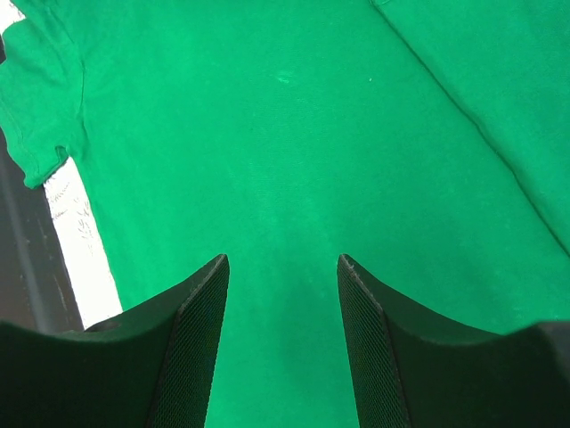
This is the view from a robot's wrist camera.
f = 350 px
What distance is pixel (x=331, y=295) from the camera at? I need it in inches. 8.8 inches
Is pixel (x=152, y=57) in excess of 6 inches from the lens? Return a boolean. True
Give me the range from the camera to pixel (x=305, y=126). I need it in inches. 9.3 inches
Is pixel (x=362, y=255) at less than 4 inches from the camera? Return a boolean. False
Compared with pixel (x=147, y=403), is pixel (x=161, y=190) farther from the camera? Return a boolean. True
